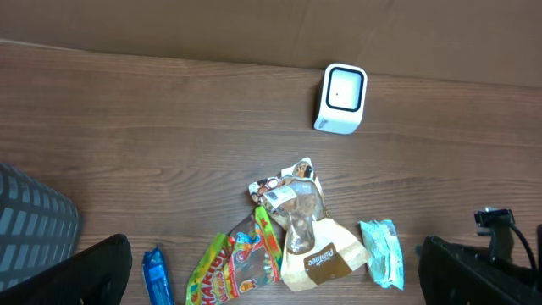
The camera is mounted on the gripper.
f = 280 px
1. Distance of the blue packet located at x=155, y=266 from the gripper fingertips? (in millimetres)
That's about 409 mm.
